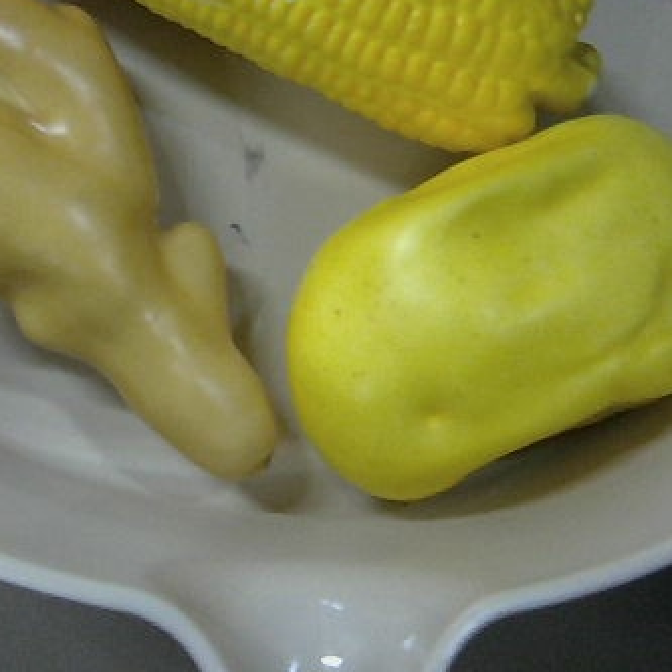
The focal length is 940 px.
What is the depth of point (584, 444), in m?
0.190
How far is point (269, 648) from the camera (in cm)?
13.8
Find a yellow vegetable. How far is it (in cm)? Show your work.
Location: (557, 281)
Endpoints: (456, 167), (568, 428)
Span in pixels = sqrt((568 - 456)^2 + (428 - 167)^2) = 284 px
Real span: about 5.1 cm
Distance from the camera = focal length * real span / span in pixels = 940 * 5.1 / 284 = 16.9 cm
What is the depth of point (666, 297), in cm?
16.5
